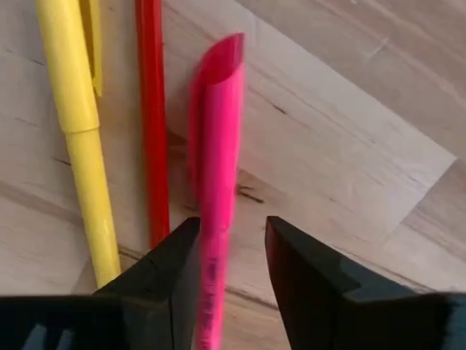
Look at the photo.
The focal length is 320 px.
(1) Suppose the thin red pencil seen at (150, 116) gets flicked horizontally so it leaves the picture as soon as possible. Does it go left or right?
Solution: left
(2) If a vertical line swept across the image from left to right, which would it hit last: the yellow stick seen at (80, 126) or the thin red pencil seen at (150, 116)?
Solution: the thin red pencil
(3) Which side of the yellow stick seen at (80, 126) would I tap, right or left as seen in the image, to move it farther from the bright pink glossy pen seen at (217, 147)?
Solution: right
